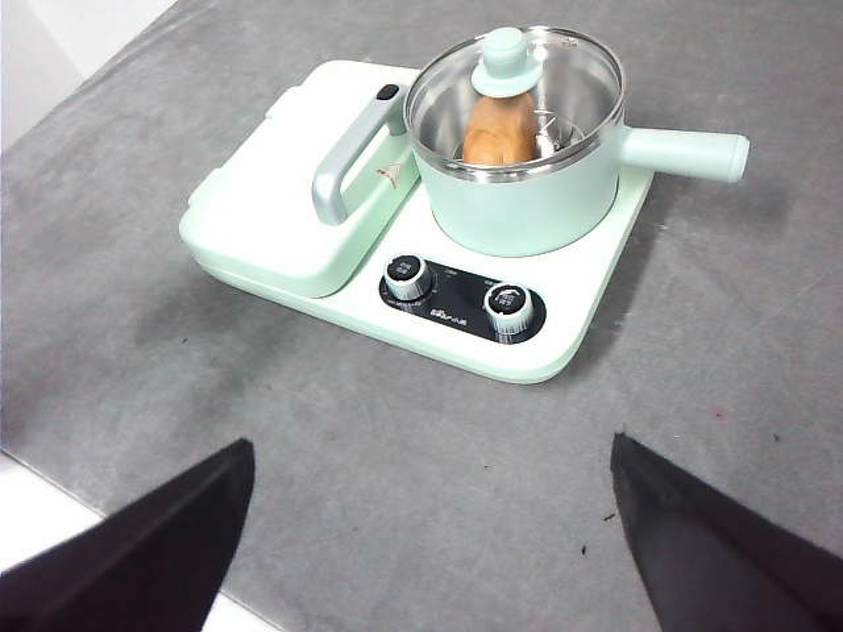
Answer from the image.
### In the image, which direction should the silver handle @ (345,161) be nudged to increase its distance from the orange-brown potato @ (499,129), right or left?
left

### With pixel x growing to the right, is the x of the small mint-green steamer @ (520,198) minus the x of the silver handle @ (345,161) positive or negative?
positive

